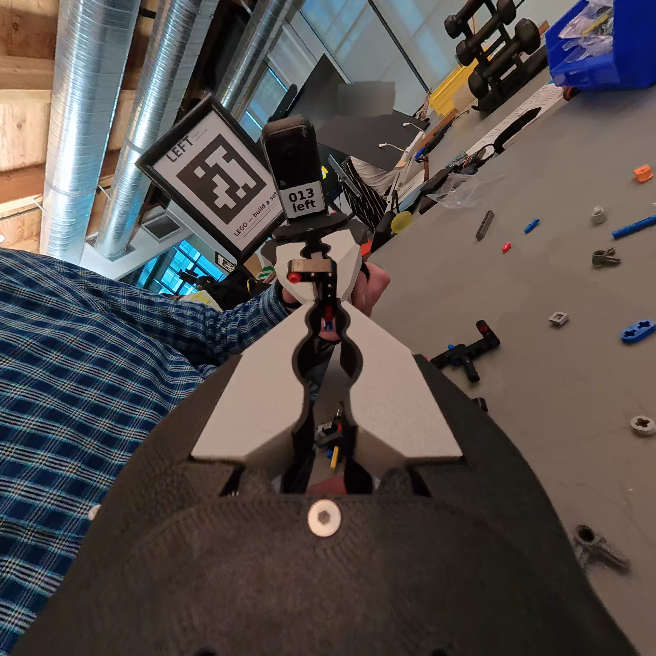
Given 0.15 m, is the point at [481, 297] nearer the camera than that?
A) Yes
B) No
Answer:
B
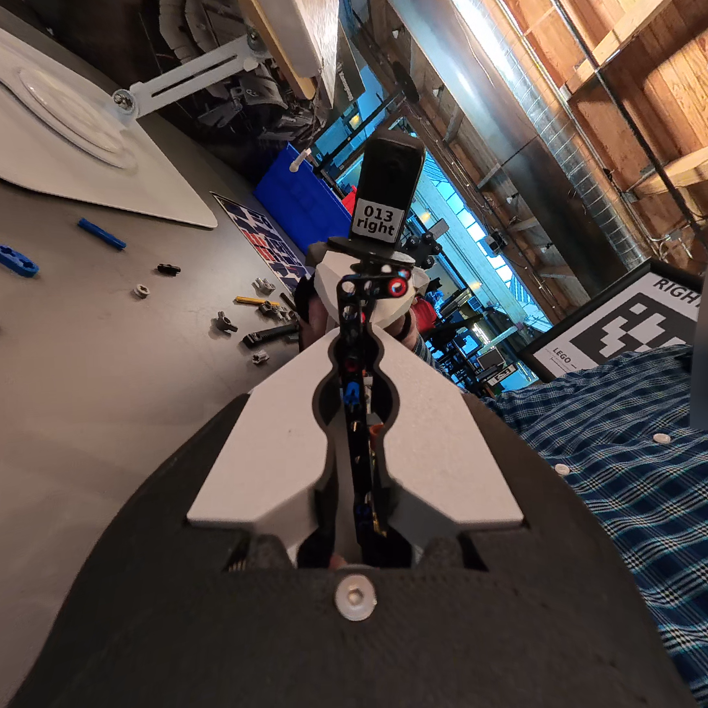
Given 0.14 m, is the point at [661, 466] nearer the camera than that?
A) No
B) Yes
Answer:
A
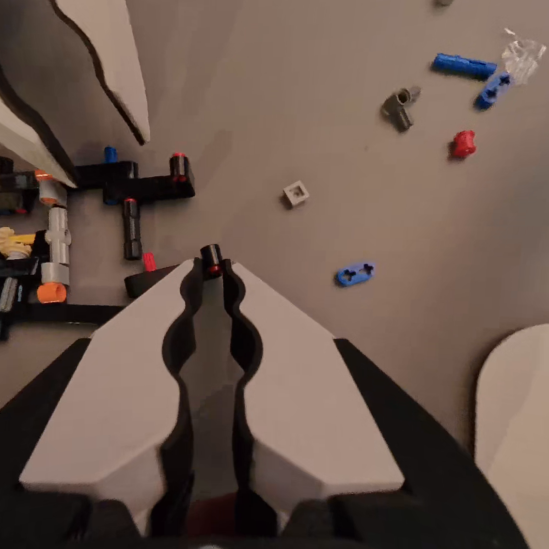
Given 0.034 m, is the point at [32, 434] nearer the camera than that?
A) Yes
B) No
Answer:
B
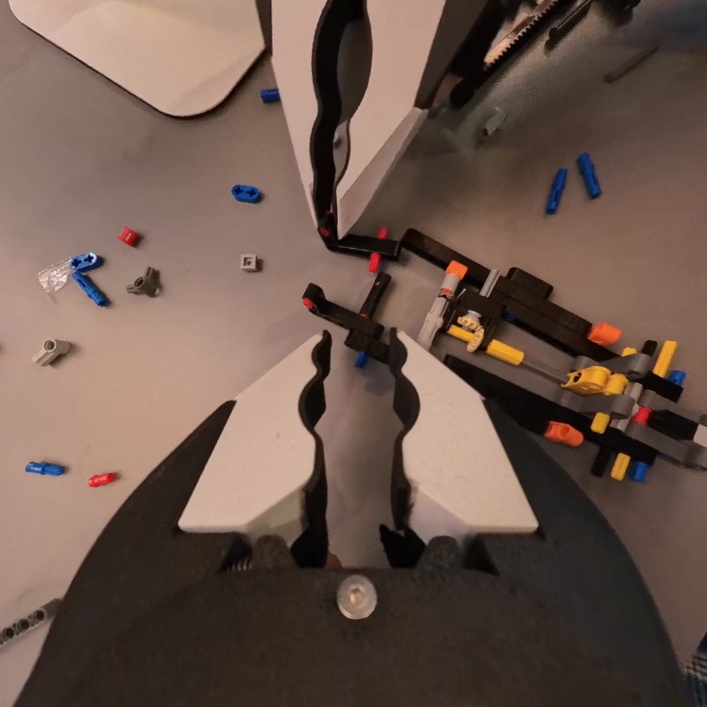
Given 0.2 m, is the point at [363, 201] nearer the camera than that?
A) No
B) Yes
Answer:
B
